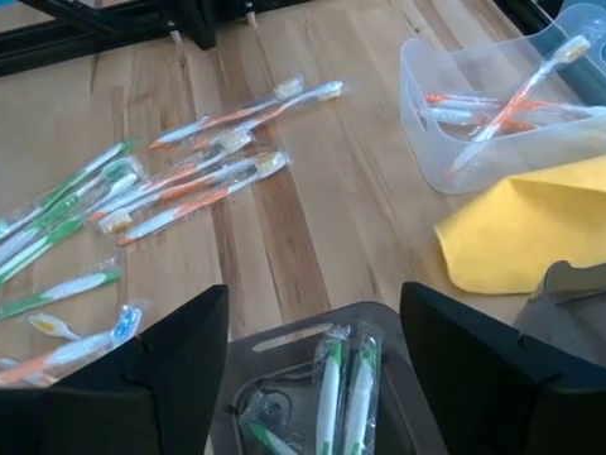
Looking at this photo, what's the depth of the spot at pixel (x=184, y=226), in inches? 15.7
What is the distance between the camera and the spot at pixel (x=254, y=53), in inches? 20.8
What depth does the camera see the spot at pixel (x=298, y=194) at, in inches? 16.1
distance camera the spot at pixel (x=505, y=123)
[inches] 15.6
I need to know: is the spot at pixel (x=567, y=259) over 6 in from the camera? yes
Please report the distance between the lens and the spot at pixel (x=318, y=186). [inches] 16.3
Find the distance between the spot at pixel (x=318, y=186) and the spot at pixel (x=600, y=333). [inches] 10.3
